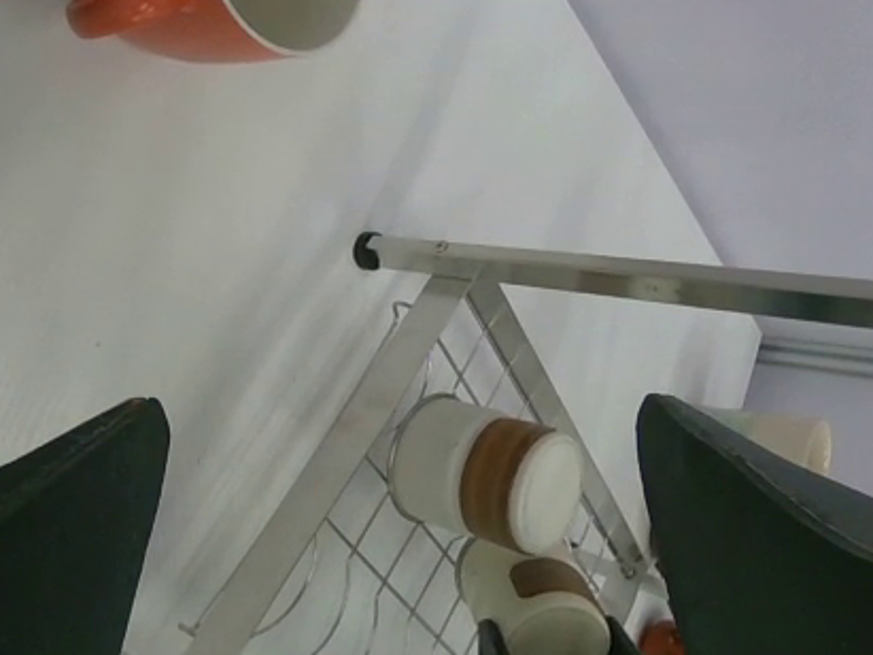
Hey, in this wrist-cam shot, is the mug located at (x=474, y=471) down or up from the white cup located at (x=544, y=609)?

up

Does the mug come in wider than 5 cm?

yes

